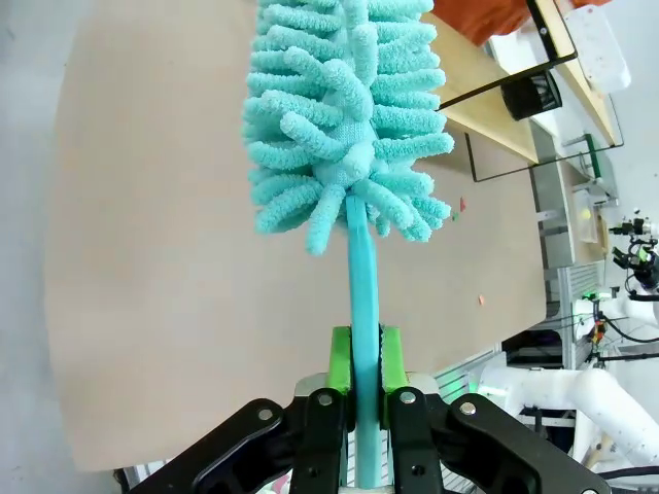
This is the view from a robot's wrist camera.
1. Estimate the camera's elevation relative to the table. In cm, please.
Around 40.5cm.
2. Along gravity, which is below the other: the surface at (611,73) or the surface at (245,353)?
The surface at (245,353).
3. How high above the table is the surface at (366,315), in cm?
Around 30.8cm.
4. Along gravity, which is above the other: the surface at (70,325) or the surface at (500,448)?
The surface at (500,448).
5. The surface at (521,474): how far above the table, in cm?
Around 36.9cm.
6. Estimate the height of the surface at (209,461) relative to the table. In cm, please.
Around 31.0cm.
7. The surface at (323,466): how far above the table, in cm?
Around 33.1cm.
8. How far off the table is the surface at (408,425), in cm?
Around 33.7cm.
